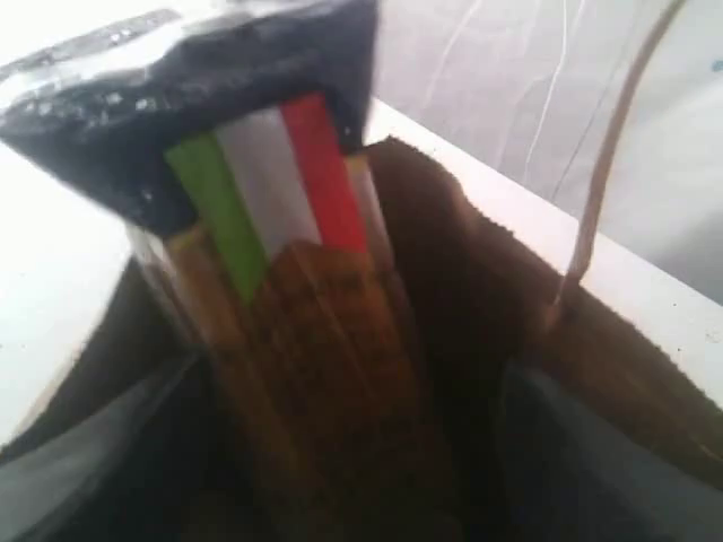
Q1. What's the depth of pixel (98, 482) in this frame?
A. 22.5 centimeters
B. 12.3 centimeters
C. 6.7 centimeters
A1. C. 6.7 centimeters

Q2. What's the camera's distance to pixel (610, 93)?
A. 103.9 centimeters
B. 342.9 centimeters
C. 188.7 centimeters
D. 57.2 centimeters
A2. D. 57.2 centimeters

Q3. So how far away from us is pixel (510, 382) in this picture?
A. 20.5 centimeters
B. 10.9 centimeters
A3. B. 10.9 centimeters

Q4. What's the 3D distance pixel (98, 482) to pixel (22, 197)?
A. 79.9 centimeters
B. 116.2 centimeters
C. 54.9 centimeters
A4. C. 54.9 centimeters

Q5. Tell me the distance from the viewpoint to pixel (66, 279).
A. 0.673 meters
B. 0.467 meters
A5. B. 0.467 meters

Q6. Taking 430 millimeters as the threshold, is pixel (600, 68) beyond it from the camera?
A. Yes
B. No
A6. A. Yes

